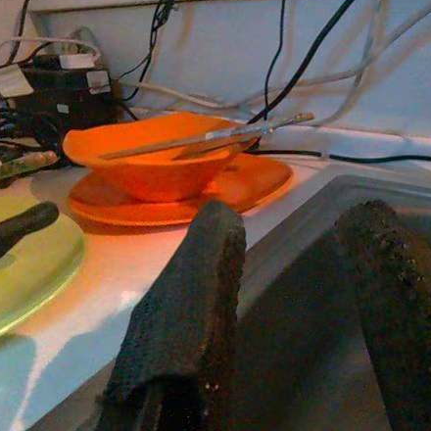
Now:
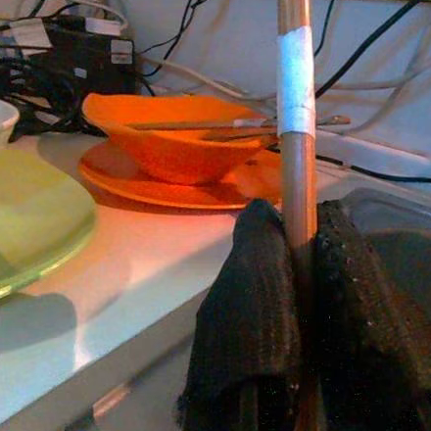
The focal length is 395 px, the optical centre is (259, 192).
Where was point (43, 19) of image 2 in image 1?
[19, 64]
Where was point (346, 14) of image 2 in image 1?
[299, 11]
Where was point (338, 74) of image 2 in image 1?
[297, 74]
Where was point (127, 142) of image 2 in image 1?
[106, 173]
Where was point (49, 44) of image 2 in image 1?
[28, 87]
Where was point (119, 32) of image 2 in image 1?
[92, 64]
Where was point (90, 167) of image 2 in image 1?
[79, 201]
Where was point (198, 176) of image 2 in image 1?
[179, 192]
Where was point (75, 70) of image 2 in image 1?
[58, 106]
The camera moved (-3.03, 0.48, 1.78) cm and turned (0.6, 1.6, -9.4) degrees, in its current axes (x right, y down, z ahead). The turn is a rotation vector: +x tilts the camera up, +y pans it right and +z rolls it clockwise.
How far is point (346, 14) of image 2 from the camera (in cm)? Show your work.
Same point in image 1: (299, 11)
Lens distortion: small
Corrected for the turn = (299, 11) rotated by (-0.6, -1.6, 9.4) degrees = (316, 25)
Shift in x = 316 - 346 = -30 px
Pixels from centre = 316 - 259 = 57 px
Depth = (focal length * move right - pixels from centre * move ahead) / shift = (395 * (-3.03) - 57 * 1.78) / (-30) = (-1196.85 - 101.46) / (-30) = -1298.31 / (-30) = 43.3 cm
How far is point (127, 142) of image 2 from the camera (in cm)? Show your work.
Same point in image 1: (106, 173)
Lens distortion: small
Corrected for the turn = (106, 173) rotated by (-0.6, -1.6, 9.4) degrees = (98, 151)
Shift in x = 98 - 127 = -29 px
Pixels from centre = 98 - 259 = -161 px
Depth = (focal length * move right - pixels from centre * move ahead) / shift = (395 * (-3.03) - (-161) * 1.78) / (-29) = (-1196.85 - (-286.58)) / (-29) = -910.27 / (-29) = 31.4 cm
